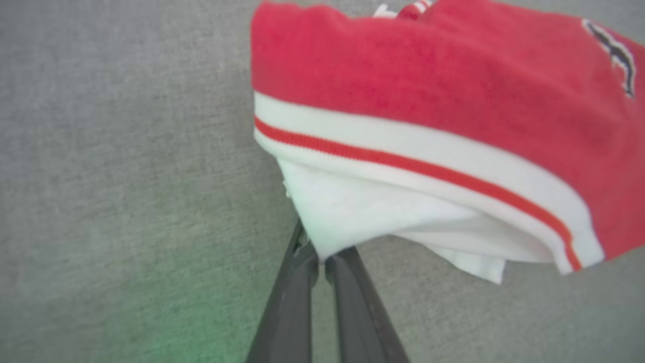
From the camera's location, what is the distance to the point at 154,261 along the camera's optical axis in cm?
8.6

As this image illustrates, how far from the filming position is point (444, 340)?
0.11 m

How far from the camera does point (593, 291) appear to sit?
137mm

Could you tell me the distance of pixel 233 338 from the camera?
88 mm

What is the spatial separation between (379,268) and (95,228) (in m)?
0.11

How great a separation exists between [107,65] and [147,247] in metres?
0.08

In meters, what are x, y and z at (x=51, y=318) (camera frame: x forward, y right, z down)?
(0.076, -0.090, 0.048)

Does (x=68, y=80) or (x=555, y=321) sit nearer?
(x=68, y=80)

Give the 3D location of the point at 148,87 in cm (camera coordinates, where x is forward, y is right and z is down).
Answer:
(10.1, -7.2, -3.6)

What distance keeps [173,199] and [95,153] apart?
3.4 centimetres

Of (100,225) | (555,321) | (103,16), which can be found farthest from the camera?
(555,321)

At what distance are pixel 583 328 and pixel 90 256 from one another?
24.1cm

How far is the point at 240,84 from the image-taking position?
4.29 inches

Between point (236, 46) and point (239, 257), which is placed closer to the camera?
point (239, 257)

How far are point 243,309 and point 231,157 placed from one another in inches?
2.28

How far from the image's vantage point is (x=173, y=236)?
0.09 meters

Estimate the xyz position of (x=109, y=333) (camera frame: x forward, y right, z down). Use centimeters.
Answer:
(7.9, -7.2, 5.3)

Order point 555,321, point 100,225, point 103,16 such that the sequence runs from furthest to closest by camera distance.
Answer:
point 555,321 > point 103,16 > point 100,225

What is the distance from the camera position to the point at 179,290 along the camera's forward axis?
0.09 metres

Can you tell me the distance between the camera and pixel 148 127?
96mm

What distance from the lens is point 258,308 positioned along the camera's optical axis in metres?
0.09

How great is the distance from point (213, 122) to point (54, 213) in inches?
2.51

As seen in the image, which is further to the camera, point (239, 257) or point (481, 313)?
point (481, 313)
